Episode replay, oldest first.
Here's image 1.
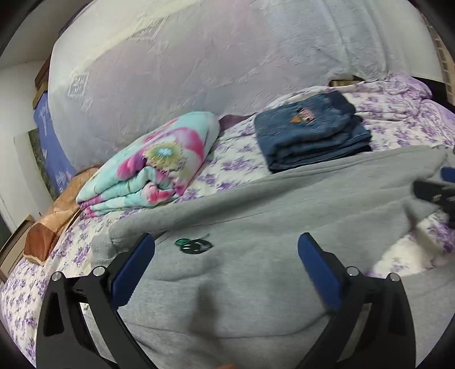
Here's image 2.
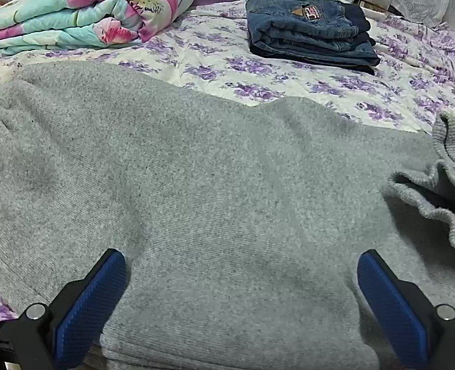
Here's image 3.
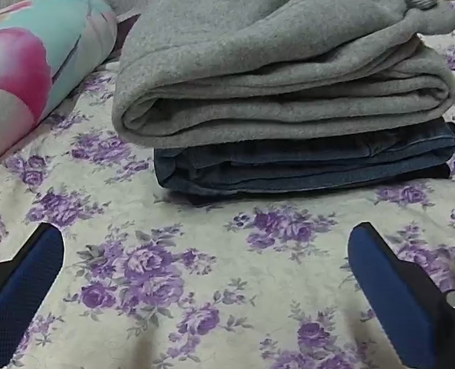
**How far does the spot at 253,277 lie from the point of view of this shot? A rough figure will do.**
About 19 cm.

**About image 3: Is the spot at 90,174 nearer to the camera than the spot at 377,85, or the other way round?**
The spot at 377,85.

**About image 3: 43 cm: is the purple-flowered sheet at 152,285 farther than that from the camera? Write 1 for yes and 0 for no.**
0

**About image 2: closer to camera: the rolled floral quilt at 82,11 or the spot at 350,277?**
The spot at 350,277.

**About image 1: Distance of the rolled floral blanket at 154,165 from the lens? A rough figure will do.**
About 31 cm.

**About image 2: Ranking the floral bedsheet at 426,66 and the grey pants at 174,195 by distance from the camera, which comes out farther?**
The floral bedsheet.

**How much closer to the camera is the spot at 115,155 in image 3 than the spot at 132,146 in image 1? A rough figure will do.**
21 cm.

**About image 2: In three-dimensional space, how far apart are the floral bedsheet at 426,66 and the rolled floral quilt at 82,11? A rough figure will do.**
About 78 cm.

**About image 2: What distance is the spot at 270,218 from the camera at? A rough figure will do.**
About 14 cm.

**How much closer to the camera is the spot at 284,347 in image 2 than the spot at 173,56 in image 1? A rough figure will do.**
42 cm.

